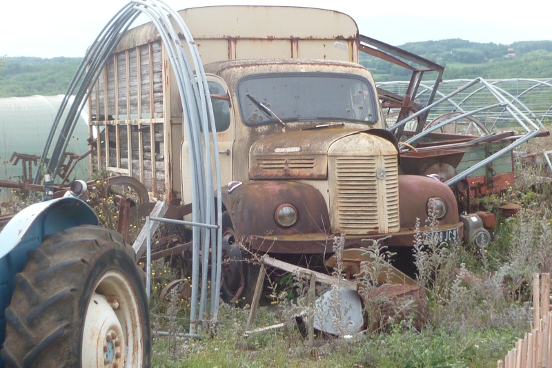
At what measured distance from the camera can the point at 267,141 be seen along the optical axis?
23.4 ft

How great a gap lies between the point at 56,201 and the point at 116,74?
671cm

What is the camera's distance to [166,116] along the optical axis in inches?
312

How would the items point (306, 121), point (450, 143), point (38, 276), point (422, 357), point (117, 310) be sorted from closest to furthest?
1. point (38, 276)
2. point (117, 310)
3. point (422, 357)
4. point (306, 121)
5. point (450, 143)

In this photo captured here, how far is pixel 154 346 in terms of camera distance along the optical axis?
511 centimetres

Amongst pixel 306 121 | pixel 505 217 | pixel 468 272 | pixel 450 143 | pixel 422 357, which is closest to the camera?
pixel 422 357

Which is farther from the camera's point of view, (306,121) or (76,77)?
(76,77)

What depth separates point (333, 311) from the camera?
17.3ft

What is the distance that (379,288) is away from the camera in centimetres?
556

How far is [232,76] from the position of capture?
7488mm

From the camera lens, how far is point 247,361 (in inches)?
191

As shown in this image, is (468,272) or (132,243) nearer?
(468,272)

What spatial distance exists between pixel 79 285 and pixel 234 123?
14.5 feet

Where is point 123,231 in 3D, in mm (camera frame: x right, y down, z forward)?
(-1512, 473, 6781)

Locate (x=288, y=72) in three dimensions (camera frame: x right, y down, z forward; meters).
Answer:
(0.13, -1.25, 7.62)

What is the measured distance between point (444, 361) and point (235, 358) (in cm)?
146

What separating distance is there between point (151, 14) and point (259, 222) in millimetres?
2813

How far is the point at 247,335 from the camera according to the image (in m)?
5.38

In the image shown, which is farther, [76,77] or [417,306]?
[76,77]

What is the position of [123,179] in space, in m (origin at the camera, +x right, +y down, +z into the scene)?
(-1.84, -0.05, 8.20)

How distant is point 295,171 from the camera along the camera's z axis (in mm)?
6758

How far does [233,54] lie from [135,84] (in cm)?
151

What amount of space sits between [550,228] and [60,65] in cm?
4610
